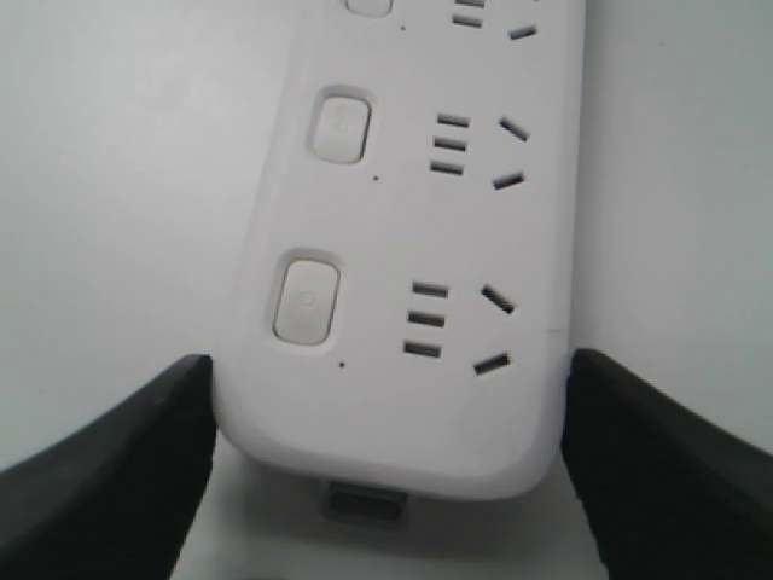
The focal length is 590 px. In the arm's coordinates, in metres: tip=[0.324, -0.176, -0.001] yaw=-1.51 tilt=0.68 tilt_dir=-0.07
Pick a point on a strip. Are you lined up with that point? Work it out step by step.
Strip: pixel (399, 242)
Spot straight below the gripper: (392, 421)
Offset right in the picture ≈ 0.000 m
Offset up in the picture ≈ 0.035 m
Picture right, in the arm's axes = (cos(yaw), sin(yaw)) = (cos(-1.51), sin(-1.51)) = (0.061, -0.998)
Picture up, in the arm's axes = (-sin(yaw), cos(yaw)) = (0.998, 0.061)
Move = offset right × picture right + offset up × picture up = 0.000 × (0.061, -0.998) + 0.035 × (0.998, 0.061) = (0.035, 0.002) m
New position = tip + move = (0.324, -0.176) + (0.035, 0.002) = (0.359, -0.174) m
Length of the move = √(0.035² + 0.002²) = 0.035 m
Lined up (within 0.02 m)? 0.035 ≥ 0.02, so no
